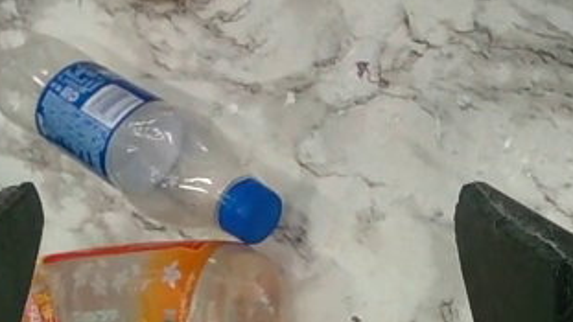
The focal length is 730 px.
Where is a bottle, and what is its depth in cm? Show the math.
Pixel: (150, 148)
Opposite edges: (109, 181), (163, 102)
Apparent size = √((163 − 109)² + (181 − 102)²) = 96 px
Actual size ≈ 5.2 cm
Distance = focal length × actual size ÷ apparent size = 730 × 5.2 ÷ 96 = 39.5 cm
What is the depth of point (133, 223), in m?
0.45
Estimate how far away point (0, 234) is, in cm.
13.0
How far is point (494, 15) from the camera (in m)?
0.36
